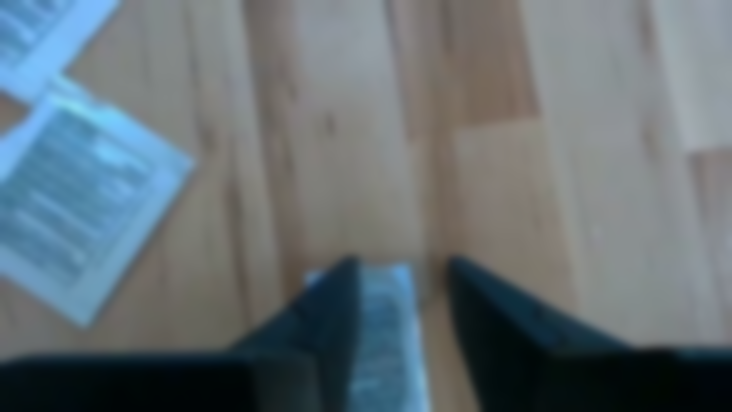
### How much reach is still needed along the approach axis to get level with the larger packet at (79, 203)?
The gripper's remaining advance to be level with the larger packet at (79, 203) is 0.3 inches.

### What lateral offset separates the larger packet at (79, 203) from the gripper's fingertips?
To be in line with the larger packet at (79, 203), the fingertips should slide 3.9 inches to the left.

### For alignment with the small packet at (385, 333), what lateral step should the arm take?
The left/right gap between the gripper fingers and the small packet at (385, 333) measures 0.2 inches to the left.

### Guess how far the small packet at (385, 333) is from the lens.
The small packet at (385, 333) appears at a camera distance of 4.3 inches.

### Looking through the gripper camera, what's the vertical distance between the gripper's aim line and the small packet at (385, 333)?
Measured in the wrist cam image, the small packet at (385, 333)'s vertical distance from the end effector's aim line is 0.7 inches down.

